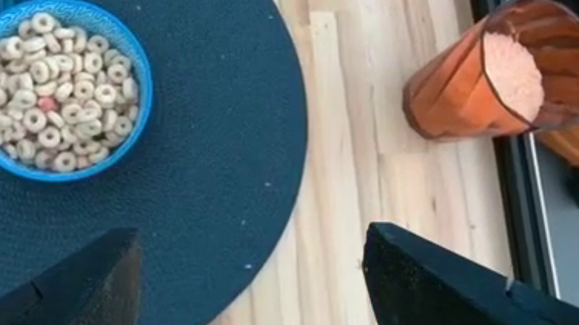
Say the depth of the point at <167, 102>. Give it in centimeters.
37.4 cm
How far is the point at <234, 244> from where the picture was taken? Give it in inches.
14.7 in
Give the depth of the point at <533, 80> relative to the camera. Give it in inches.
15.4 in
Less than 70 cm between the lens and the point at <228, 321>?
yep
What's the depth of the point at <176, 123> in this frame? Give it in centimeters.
37.4 cm
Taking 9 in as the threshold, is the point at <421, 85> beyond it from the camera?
yep
